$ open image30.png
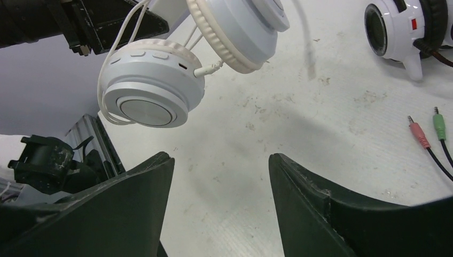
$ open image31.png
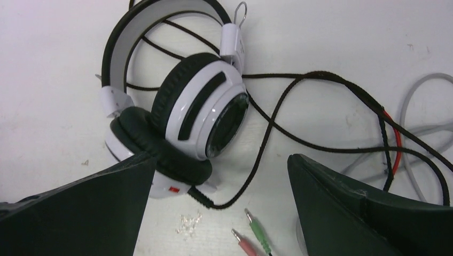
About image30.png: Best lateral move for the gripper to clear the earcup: left.
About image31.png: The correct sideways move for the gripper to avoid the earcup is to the right.
